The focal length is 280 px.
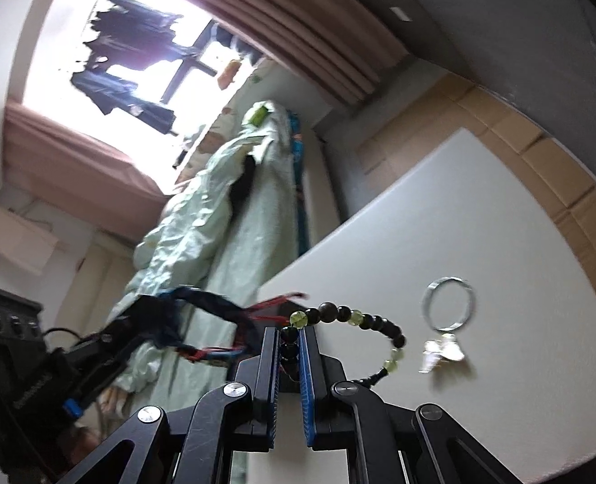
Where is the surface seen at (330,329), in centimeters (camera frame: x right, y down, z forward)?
(3.9, 10.2, 31.3)

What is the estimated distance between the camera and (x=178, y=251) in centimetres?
88.0

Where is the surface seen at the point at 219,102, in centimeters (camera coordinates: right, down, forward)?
(-59.7, -110.5, 192.4)

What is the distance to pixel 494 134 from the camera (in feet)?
2.26

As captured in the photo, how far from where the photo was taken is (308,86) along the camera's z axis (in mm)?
1479

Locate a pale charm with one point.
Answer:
[441,353]

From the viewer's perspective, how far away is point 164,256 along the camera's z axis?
1224 millimetres

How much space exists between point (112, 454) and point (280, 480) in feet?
0.96

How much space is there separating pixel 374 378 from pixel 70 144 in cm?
227.5

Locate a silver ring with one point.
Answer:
[450,305]

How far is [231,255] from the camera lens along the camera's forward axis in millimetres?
709

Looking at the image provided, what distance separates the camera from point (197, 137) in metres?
1.96

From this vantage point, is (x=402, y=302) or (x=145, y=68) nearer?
(x=402, y=302)

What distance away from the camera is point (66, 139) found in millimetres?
1398

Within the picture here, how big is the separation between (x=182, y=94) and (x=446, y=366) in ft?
9.38

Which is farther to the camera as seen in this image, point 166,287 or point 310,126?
point 310,126

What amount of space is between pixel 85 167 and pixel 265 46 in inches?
60.68

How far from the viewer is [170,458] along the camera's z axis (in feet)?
0.17

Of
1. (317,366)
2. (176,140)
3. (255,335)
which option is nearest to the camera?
(317,366)
